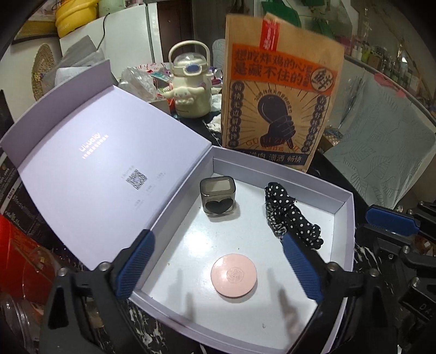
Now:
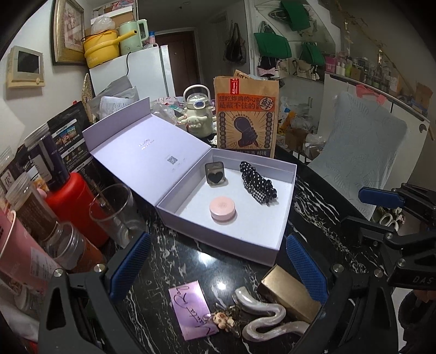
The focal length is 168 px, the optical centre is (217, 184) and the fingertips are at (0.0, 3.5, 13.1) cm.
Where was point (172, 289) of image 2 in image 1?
out of view
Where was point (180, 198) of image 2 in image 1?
[153, 257]
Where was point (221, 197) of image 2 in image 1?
[232, 255]
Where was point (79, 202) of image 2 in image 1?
[10, 267]
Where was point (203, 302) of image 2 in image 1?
out of view
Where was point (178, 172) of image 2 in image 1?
[148, 208]
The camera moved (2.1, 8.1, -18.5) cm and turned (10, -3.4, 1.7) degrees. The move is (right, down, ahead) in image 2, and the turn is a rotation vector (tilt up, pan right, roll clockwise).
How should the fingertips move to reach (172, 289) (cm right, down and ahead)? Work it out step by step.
Match in image 1: out of view, so can't triangulate
Depth ≈ 21.2 cm
Right of the camera ≈ -6.8 cm
Down from the camera ≈ 16.0 cm
Offset = (right, down, depth) − fingertips = (-6.8, 16.0, 21.2) − (0.0, 3.5, 13.1) = (-6.8, 12.5, 8.1) cm
Would closing now pinch that exact spot? no
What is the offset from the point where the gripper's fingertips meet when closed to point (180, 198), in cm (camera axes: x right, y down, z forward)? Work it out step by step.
Match in image 1: (153, 257)
Lens distortion: large, but it has little effect on this depth
Without the rotation = (153, 257) rotated by (-10, 3.4, -1.7) degrees = (161, 295)
Disparity in y = 295 − 198 = 97 px
Pixels from centre = 295 − 184 = 111 px
Depth = (focal length × move down − pixels from centre × move ahead) ÷ disparity = (168 × 8.1 − 111 × (-18.5)) ÷ 97 = (1360.8 − (-2053.5)) ÷ 97 = 3414.3 ÷ 97 = 35.2 cm
Right of the camera ≈ -7.9 cm
Down from the camera ≈ 3.0 cm
Offset = (right, down, depth) − fingertips = (-7.9, 3.0, 35.2) − (0.0, 3.5, 13.1) = (-7.9, -0.5, 22.1) cm
Would closing now pinch that exact spot? no
